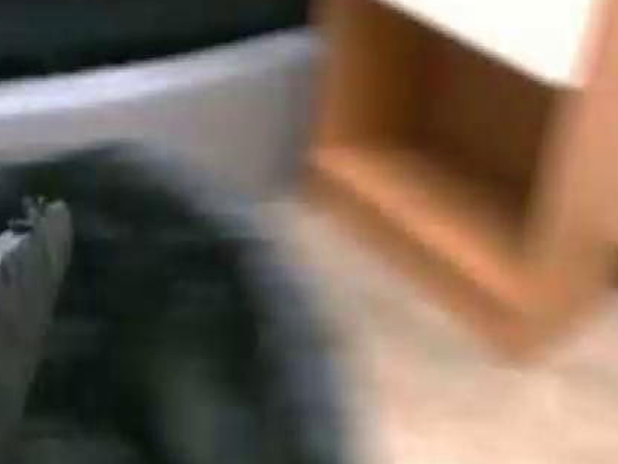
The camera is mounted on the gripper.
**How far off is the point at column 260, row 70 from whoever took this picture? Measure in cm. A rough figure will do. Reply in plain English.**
The camera sees the point at column 260, row 70 at a depth of 105 centimeters.

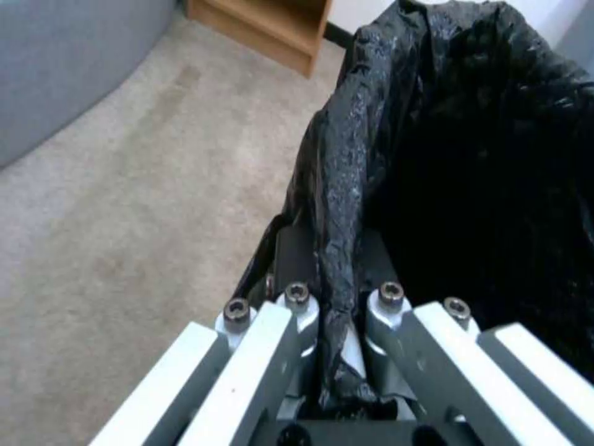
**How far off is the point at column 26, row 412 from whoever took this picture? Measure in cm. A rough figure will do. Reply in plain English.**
The camera sees the point at column 26, row 412 at a depth of 31 centimeters.

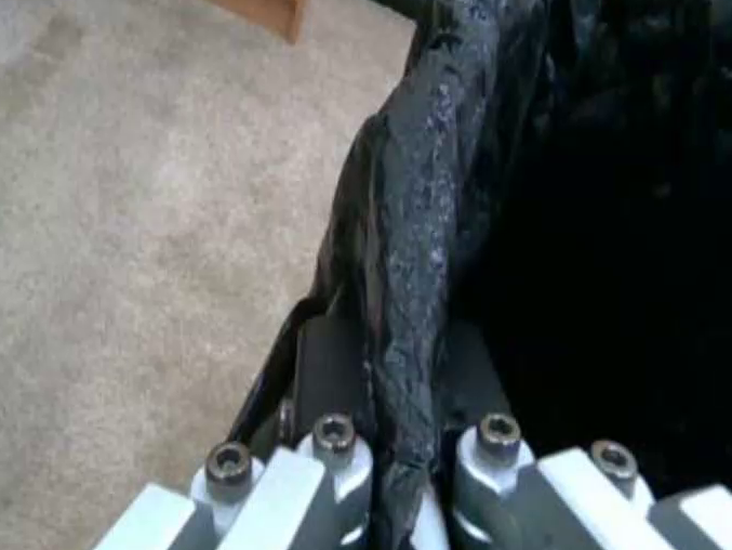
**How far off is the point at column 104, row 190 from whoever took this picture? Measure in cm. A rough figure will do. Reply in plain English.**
The camera sees the point at column 104, row 190 at a depth of 54 centimeters.

